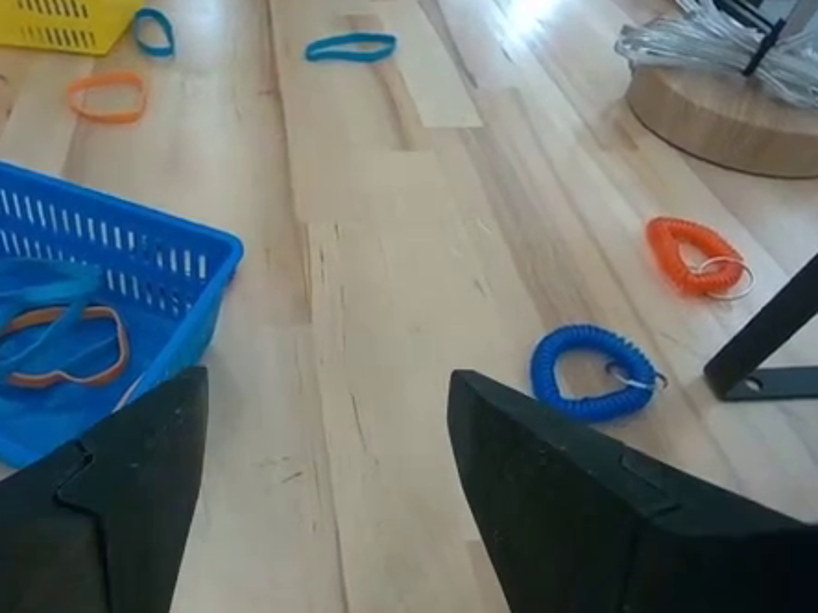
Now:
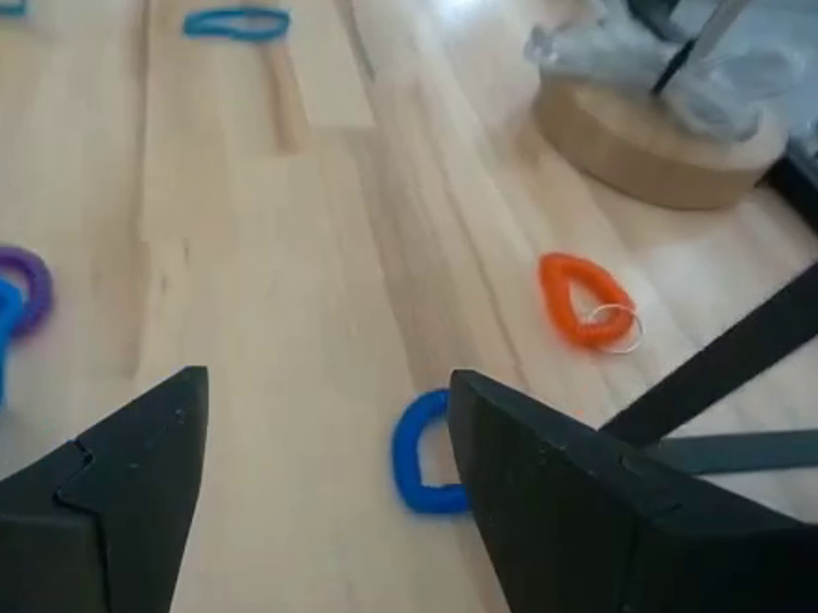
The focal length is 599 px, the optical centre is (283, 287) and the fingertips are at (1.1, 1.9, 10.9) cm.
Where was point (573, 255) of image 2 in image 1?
[678, 219]
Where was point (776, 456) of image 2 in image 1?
out of view
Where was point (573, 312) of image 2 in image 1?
[683, 266]
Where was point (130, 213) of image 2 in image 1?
[286, 201]
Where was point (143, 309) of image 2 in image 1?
[309, 274]
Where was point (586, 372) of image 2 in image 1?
[699, 314]
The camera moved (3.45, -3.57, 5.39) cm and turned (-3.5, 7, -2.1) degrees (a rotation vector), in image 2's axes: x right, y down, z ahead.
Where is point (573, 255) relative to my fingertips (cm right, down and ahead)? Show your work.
Match in image 1: (678, 219)
Lens distortion: small
Without the rotation = (678, 219) rotated by (3.5, -7, 2.1) degrees = (586, 200)
Shift in y = 200 - 255 = -55 px
Pixels from centre = 200 - 287 = -87 px
Depth = (focal length · move down - pixels from centre · move ahead) / shift = (599 · (-3.57) - (-87) · 5.39) / (-55) = (-2138.43 - (-468.93)) / (-55) = -1669.5 / (-55) = 30.4 cm
Right of the camera = (x - centre x) · depth / focal length = (573 - 283) · 30.4 / 599 = 14.7 cm
Down from the camera = (y - centre y) · depth / focal length = (255 - 287) · 30.4 / 599 = -1.6 cm
From the fingertips = (right, down, depth) - fingertips = (14.7, -1.6, 30.4) - (1.1, 1.9, 10.9) = (13.6, -3.5, 19.5) cm
Between the fingers? no
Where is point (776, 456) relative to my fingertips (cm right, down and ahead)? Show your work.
Match in image 1: out of view, so can't triangulate
Depth by eye ≈ 24.7 cm
Right of the camera ≈ 20.6 cm
Down from the camera ≈ 7.1 cm
From the fingertips = (right, down, depth) - fingertips = (20.6, 7.1, 24.7) - (1.1, 1.9, 10.9) = (19.5, 5.2, 13.8) cm
Between the fingers? no
